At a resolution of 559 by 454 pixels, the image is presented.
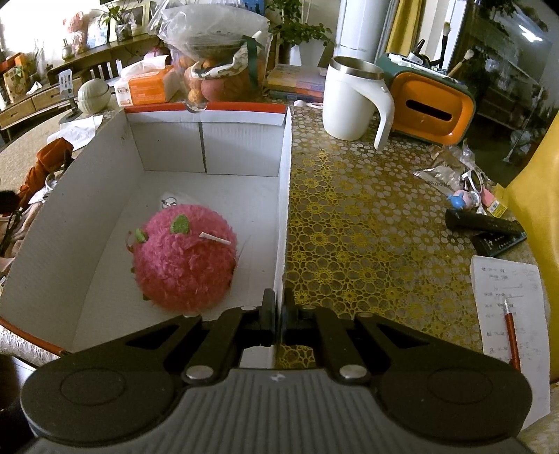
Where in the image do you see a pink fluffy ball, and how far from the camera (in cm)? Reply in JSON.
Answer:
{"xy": [185, 258], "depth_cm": 18.0}

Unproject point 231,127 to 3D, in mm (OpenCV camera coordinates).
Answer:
(-53, -120, 280)

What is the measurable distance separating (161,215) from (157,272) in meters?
0.048

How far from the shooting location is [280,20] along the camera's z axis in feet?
4.205

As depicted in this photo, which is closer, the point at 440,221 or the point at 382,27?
the point at 440,221

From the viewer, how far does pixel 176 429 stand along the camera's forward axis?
0.112 ft

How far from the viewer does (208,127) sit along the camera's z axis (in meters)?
0.278

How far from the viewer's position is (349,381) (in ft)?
0.163

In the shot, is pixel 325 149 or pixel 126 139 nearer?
pixel 126 139

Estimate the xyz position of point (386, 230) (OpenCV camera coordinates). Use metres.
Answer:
(0.134, -0.003, 0.301)

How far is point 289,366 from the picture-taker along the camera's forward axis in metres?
0.200

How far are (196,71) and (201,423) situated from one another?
0.539 metres

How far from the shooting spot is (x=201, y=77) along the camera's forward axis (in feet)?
1.363

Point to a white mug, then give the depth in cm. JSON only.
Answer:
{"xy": [353, 101], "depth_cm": 34.9}

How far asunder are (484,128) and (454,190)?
2.314m

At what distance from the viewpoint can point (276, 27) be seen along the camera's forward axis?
121.6cm

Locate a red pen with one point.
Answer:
[510,324]

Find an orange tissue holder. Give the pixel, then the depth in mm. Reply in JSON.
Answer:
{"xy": [433, 108], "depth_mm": 372}

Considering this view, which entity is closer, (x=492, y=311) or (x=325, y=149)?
(x=492, y=311)

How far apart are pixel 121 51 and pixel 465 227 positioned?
2104mm

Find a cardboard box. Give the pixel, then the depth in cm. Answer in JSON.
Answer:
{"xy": [87, 209], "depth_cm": 21.8}

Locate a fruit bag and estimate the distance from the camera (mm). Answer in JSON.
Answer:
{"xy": [217, 59], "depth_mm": 410}

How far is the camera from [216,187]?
322 mm
